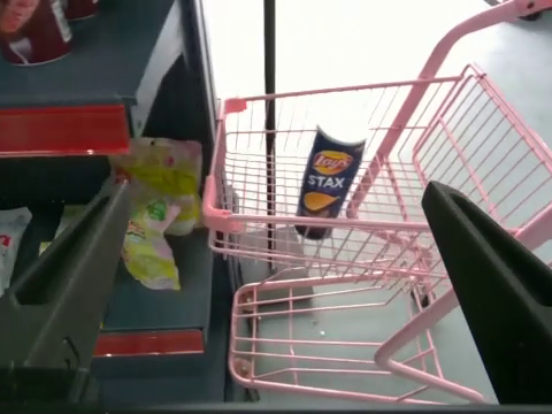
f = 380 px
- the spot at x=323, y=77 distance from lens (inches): 81.5
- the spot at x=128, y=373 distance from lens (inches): 33.0
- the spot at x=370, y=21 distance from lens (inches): 99.0
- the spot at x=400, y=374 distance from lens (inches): 28.0
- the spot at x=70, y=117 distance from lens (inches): 10.9
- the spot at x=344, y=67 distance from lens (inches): 84.4
